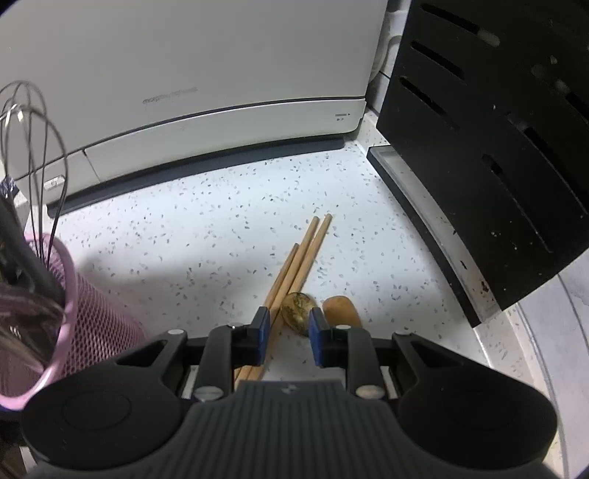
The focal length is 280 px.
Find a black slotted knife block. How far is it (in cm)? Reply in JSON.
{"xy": [497, 166], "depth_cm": 10.9}
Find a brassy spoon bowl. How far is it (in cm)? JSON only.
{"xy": [298, 311], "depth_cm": 18.3}
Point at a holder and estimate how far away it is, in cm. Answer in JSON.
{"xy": [92, 324], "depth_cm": 10.5}
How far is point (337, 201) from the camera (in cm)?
25.6
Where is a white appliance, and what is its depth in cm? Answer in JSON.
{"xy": [221, 74], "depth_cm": 18.8}
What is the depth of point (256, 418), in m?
0.046
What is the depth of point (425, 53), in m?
0.124
